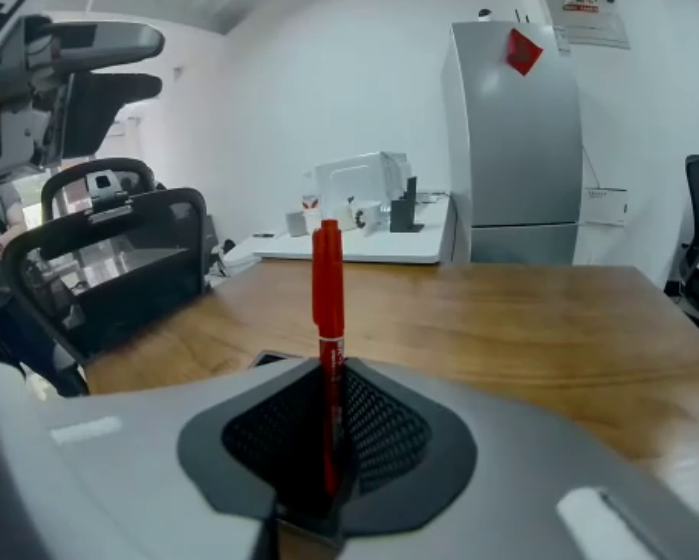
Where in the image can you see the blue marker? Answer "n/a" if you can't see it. n/a
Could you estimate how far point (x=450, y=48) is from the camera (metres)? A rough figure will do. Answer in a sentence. In this image, the depth of point (x=450, y=48) is roughly 0.6m.
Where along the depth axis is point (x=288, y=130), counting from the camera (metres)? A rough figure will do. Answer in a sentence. The range from the camera to point (x=288, y=130) is 1.6m.
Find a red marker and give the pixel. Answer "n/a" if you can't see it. (x=326, y=302)
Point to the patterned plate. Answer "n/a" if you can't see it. n/a
